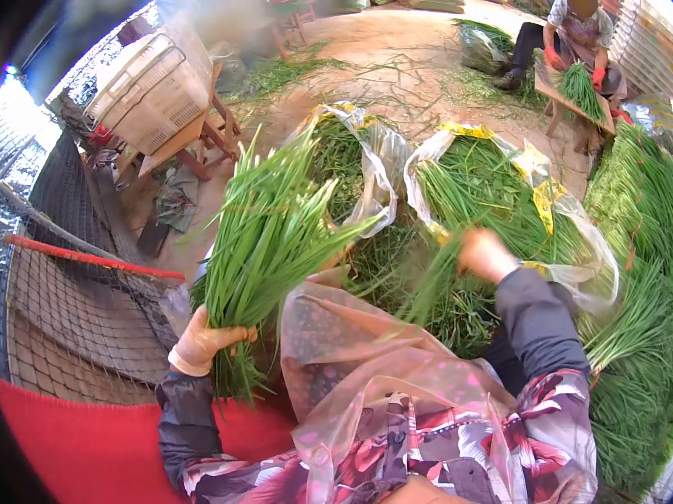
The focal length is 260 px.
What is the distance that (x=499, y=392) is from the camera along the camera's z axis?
28.2 centimetres

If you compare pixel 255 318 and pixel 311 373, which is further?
pixel 311 373

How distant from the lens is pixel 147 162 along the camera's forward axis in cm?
90.2

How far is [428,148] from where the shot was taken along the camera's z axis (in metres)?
0.643

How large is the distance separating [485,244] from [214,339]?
41.3 centimetres

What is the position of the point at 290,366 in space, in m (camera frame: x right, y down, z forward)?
(-0.094, 0.225, 0.470)

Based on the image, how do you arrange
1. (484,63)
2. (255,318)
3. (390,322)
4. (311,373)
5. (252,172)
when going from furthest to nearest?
(484,63) → (390,322) → (311,373) → (255,318) → (252,172)

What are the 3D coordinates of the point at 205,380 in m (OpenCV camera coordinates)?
(-0.179, 0.170, 0.283)

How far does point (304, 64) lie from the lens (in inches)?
60.41

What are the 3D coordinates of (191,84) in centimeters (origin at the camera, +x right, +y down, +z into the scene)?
(-57.1, -62.8, 71.2)

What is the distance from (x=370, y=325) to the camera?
526 mm

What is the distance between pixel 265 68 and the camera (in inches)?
61.29

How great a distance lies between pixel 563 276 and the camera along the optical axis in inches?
16.05

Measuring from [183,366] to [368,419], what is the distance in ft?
0.760

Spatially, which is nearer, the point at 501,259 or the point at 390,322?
the point at 501,259

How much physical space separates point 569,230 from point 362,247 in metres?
0.676

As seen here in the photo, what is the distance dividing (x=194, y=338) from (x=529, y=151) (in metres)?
0.846

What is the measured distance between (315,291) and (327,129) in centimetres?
62.6

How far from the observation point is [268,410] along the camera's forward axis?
606 mm

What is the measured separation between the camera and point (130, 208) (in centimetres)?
123.4

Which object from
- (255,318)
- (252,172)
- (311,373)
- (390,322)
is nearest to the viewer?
(252,172)

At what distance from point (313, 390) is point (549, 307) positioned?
444mm

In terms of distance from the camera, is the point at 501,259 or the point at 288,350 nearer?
the point at 501,259
